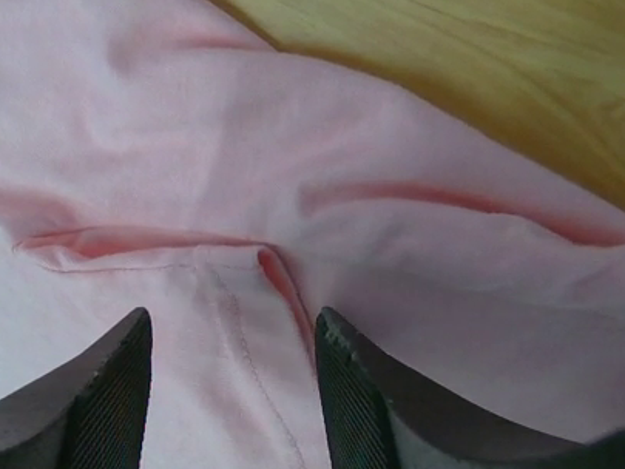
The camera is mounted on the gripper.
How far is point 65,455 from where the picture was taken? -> about 7.2 cm
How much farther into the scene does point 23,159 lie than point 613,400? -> about 3.7 cm
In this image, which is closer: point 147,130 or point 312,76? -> point 312,76
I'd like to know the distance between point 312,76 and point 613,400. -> about 9.8 cm
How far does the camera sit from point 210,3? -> about 14.1 cm
